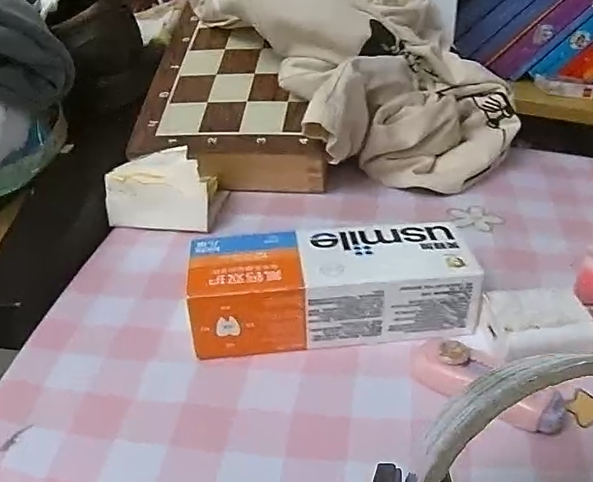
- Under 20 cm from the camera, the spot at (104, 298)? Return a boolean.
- false
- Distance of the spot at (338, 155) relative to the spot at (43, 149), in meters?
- It's about 0.221 m.
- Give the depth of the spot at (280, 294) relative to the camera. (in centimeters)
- Roughly 28.7 cm.
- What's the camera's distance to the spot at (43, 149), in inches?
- Maybe 17.1 in.
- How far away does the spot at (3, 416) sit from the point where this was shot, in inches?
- Around 10.8 in.
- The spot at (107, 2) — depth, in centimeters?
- Estimated at 45.3 cm.
